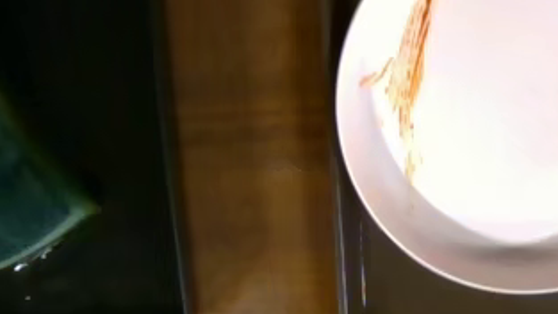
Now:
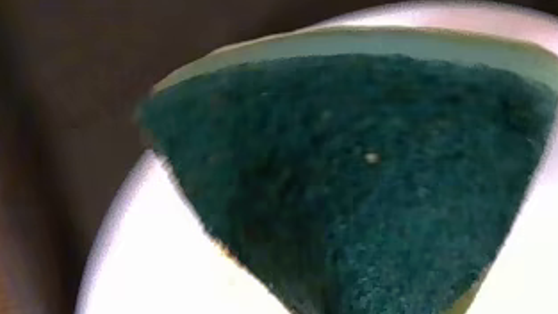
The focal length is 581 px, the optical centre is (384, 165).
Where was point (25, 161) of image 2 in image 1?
out of view
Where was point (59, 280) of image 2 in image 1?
[334, 46]
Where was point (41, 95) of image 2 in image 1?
out of view
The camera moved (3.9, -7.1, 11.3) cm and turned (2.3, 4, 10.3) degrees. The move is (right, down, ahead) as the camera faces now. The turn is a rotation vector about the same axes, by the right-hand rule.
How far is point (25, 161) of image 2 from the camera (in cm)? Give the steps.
Match in image 1: out of view, so can't triangulate
Depth by eye ≈ 15.4 cm
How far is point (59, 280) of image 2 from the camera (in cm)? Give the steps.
Match in image 1: (334, 46)
Lens distortion: small
Without the rotation = (334, 46) rotated by (-2.3, -4, -10.3) degrees = (275, 83)
Disparity in x = 275 - 59 = 216 px
Pixels from centre = 275 - 384 = -109 px
Depth = (focal length * move right - pixels from centre * move ahead) / disparity = (581 * 3.9 - (-109) * 11.3) / 216 = (2265.9 - (-1231.7)) / 216 = 3497.6 / 216 = 16.2 cm
